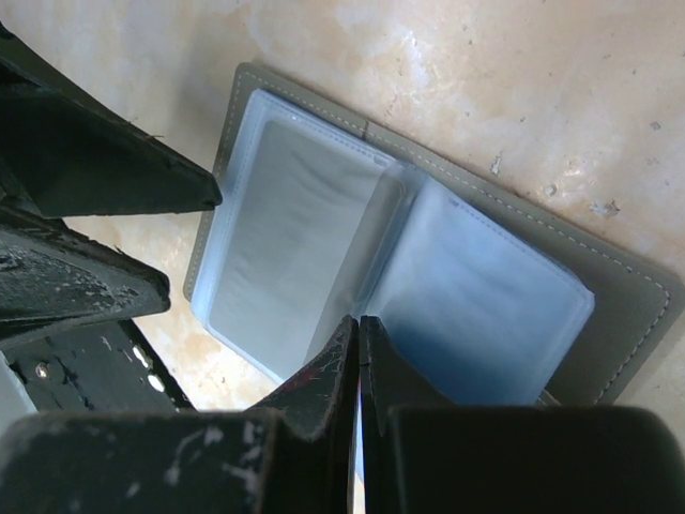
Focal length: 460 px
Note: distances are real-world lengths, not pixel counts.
[INFO] straight-line distance the point at (x=517, y=110) to the point at (x=626, y=390): 8.2 centimetres.
[INFO] straight-line distance the point at (x=615, y=390) to the point at (x=96, y=189): 17.6 centimetres.
[INFO] straight-line distance the point at (x=603, y=23) to the point at (x=576, y=449): 11.8 centimetres.
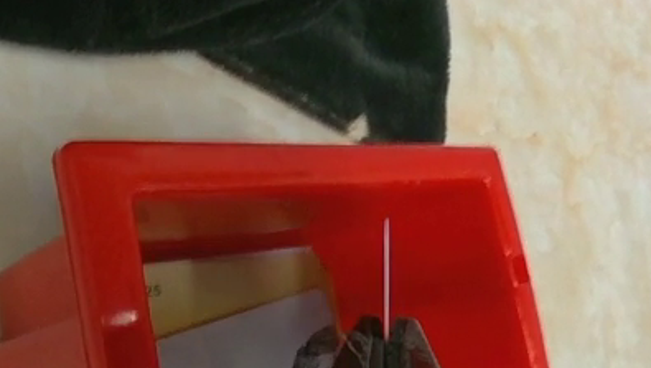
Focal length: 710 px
[INFO] straight-line distance the point at (x=4, y=266) to the point at (x=610, y=149): 34.2 centimetres.
[INFO] straight-line distance the point at (x=40, y=101) to the point at (x=127, y=289): 10.1 centimetres.
[INFO] straight-line distance the point at (x=320, y=75) to the point at (x=106, y=205): 14.9 centimetres.
